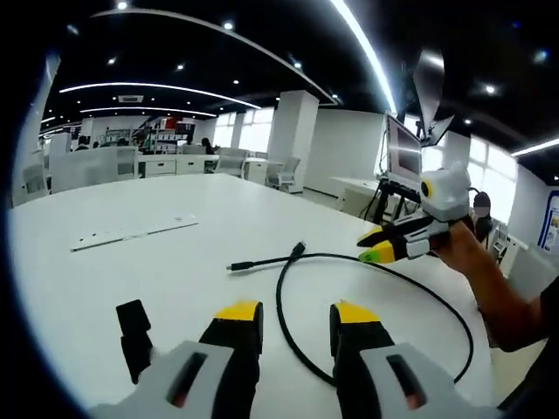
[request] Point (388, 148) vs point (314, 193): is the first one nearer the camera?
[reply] Yes
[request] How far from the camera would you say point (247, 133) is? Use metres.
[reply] Roughly 5.44 metres
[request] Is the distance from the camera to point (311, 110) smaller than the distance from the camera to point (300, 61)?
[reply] No
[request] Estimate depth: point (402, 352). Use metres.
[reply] Roughly 0.05 metres
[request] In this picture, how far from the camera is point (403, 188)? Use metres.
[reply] Roughly 0.48 metres
